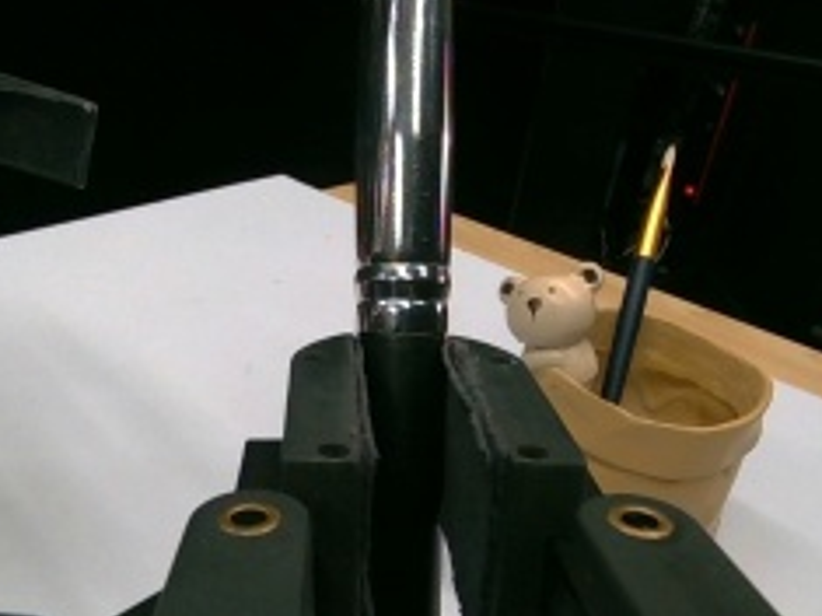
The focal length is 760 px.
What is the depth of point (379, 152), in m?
0.087
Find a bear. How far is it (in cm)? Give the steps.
Pixel: (550, 299)
Opposite edges: (508, 323), (592, 323)
Apparent size = 592 − 508 = 84 px
True size ≈ 2.5 cm
Depth = focal length × true size ÷ apparent size = 760 × 2.5 ÷ 84 = 22.6 cm
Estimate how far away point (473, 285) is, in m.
0.478
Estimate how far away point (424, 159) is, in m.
0.086
